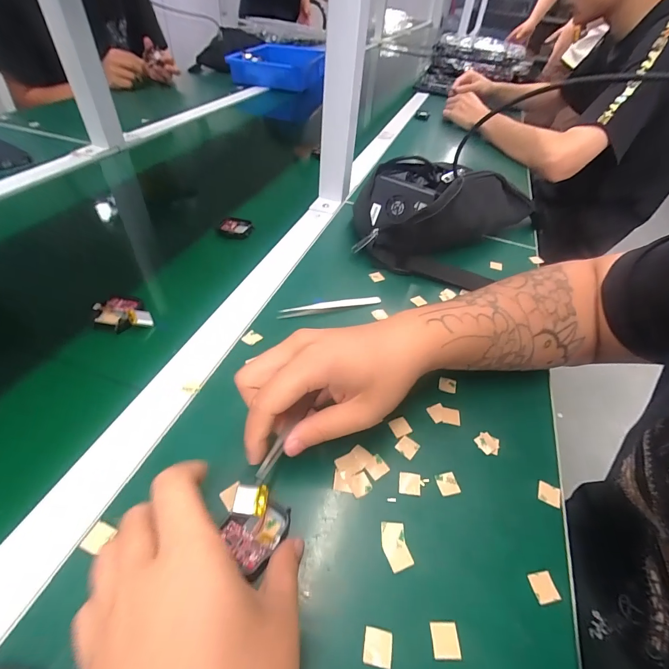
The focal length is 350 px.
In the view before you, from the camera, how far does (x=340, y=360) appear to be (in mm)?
226

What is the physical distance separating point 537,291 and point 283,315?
23.9 cm

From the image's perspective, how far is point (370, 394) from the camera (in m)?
0.230

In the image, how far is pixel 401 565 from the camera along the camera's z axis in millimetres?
225

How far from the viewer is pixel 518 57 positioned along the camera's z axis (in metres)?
1.219

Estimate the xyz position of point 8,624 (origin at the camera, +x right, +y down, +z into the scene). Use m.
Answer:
(-0.170, 0.151, 0.185)

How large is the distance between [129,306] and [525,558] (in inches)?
15.81

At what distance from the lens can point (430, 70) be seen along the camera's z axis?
1.245 metres

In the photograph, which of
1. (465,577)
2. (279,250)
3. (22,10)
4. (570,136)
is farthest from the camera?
(22,10)

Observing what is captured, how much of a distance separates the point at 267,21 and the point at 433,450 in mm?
1815

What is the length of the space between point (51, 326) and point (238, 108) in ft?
2.633

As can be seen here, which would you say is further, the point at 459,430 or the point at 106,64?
the point at 106,64

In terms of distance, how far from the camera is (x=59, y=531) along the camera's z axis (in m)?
0.219

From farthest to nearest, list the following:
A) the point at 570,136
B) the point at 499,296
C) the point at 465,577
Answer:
1. the point at 570,136
2. the point at 499,296
3. the point at 465,577

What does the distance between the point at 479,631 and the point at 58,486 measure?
27.8 centimetres

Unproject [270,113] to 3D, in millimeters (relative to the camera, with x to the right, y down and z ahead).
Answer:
(-194, -670, 1076)

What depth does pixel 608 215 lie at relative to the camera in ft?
3.106

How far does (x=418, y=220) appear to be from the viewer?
0.415 m

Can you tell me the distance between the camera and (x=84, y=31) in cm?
54.7

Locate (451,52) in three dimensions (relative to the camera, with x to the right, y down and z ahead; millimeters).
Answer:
(398, -959, 1206)

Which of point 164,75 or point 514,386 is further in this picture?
point 164,75

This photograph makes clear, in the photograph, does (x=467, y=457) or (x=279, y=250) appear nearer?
(x=467, y=457)

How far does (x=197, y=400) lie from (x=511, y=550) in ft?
0.838
